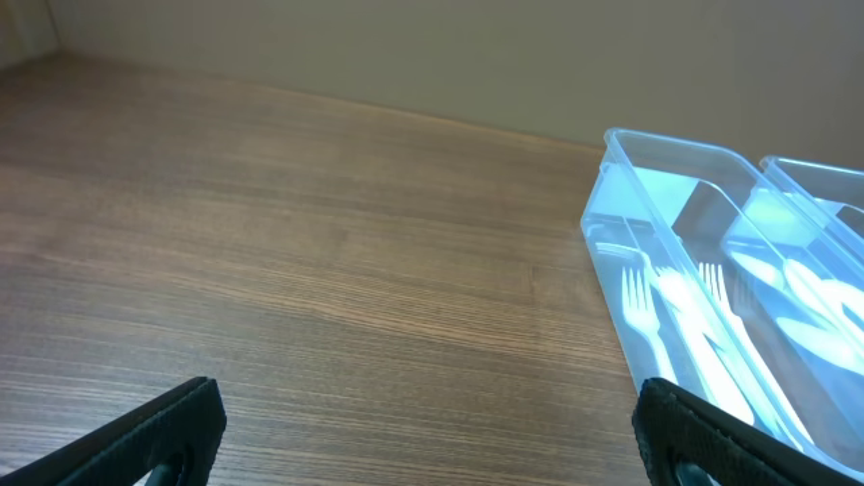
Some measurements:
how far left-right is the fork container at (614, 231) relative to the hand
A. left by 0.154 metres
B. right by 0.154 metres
B

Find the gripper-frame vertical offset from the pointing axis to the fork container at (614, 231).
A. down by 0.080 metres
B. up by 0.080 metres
A

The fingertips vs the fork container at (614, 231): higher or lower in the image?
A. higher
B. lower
B

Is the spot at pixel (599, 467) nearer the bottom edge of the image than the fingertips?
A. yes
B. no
A

